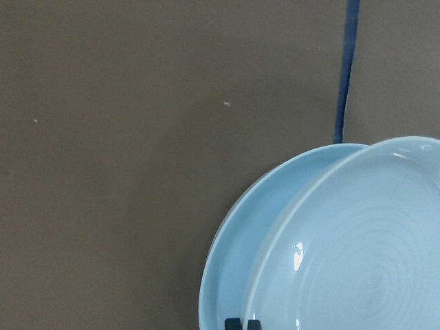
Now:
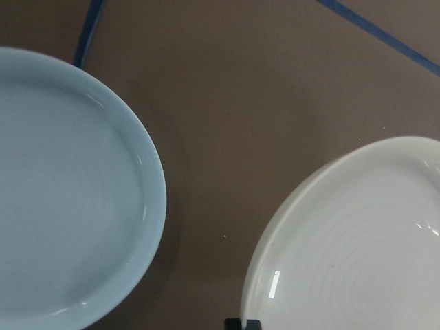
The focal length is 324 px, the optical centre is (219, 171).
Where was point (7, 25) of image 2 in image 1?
[283, 115]
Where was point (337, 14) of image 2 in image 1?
out of view
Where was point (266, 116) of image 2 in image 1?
out of view
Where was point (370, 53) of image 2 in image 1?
out of view
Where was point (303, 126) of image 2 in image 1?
out of view
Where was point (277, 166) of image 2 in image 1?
out of view
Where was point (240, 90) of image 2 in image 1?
out of view
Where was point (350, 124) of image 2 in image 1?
out of view
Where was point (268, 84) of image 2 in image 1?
out of view
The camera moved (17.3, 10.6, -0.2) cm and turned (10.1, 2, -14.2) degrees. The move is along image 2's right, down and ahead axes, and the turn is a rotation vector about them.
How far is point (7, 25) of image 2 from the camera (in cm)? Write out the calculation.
Same point in image 1: (283, 115)
Lens distortion: small
With the camera's turn undone = (283, 115) rotated by (-10.1, -2, 14.2) degrees = (275, 188)
Parallax in x = 275 - 7 = 268 px
Pixels from centre = 275 - 219 = 56 px
Depth = (focal length * move right - pixels from centre * move ahead) / parallax = (324 * 17.3 - 56 * (-0.2)) / 268 = (5605.2 - (-11.2)) / 268 = 5616.4 / 268 = 21.0 cm
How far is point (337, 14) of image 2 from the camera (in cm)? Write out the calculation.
Same point in image 1: out of view, so can't triangulate
Depth ~ 29.5 cm
